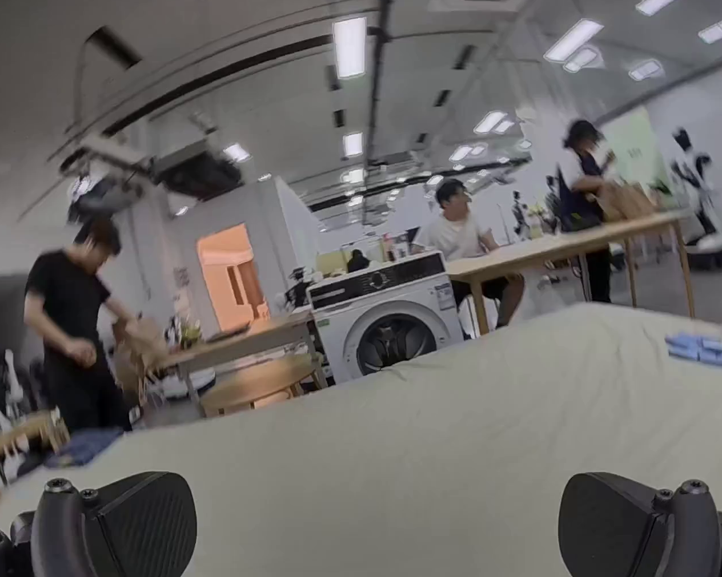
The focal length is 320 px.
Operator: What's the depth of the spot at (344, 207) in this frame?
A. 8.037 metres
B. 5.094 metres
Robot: A
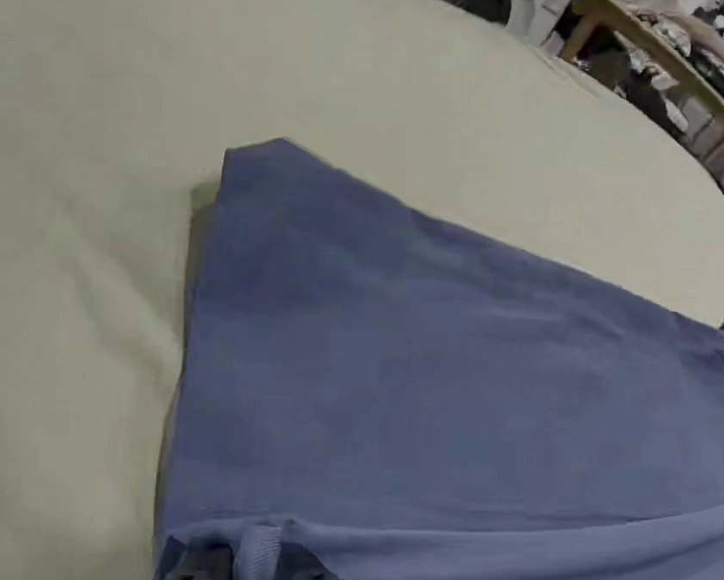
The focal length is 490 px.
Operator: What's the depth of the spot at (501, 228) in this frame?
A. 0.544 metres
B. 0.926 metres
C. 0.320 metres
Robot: C
